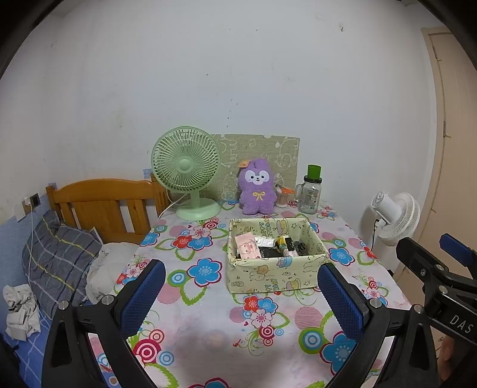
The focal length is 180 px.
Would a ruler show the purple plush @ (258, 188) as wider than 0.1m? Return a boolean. true
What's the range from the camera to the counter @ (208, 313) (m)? 0.30m
